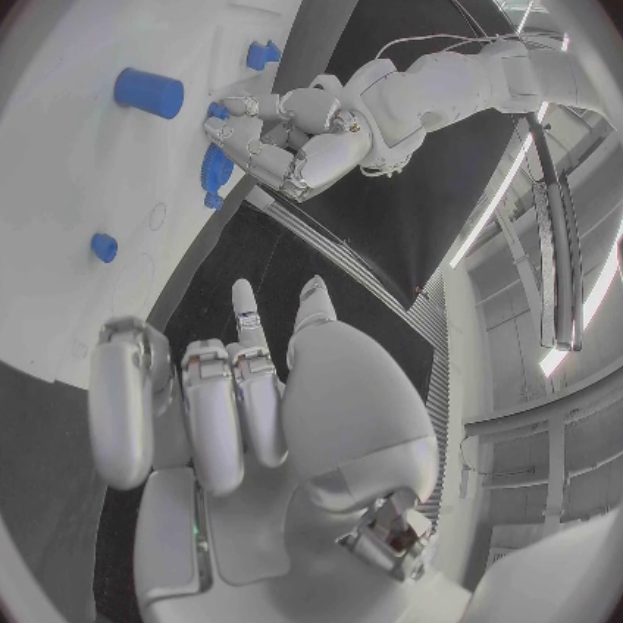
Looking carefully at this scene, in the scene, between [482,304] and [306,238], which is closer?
[306,238]

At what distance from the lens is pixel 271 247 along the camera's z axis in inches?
35.55

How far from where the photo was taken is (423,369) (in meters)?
1.160

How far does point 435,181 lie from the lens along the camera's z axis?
73.8cm

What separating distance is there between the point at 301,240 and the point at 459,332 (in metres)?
1.751

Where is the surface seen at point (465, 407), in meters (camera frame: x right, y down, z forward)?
(1.406, 0.691, 1.407)

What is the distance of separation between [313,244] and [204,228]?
0.782m

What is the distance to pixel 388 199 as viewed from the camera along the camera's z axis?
861mm

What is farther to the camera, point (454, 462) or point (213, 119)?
point (454, 462)

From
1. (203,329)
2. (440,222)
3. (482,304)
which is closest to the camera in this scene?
(203,329)

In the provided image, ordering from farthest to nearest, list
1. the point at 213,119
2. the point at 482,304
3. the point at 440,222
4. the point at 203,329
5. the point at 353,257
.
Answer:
the point at 482,304 > the point at 353,257 > the point at 440,222 > the point at 203,329 > the point at 213,119

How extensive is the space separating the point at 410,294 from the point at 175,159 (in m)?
1.327

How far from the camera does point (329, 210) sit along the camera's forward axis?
97.5 cm

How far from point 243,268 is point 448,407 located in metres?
1.594

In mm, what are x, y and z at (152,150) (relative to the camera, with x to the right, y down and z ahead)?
(-117, -97, 99)

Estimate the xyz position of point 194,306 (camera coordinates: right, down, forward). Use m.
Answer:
(-0.462, -0.018, 0.702)

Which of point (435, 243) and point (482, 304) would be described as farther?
point (482, 304)

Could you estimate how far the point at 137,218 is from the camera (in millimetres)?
119

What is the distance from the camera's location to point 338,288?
39.49 inches

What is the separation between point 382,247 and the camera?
3.425 ft

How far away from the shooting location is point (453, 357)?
1.503m

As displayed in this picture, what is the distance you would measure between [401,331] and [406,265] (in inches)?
12.65

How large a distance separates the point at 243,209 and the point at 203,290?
1.199ft
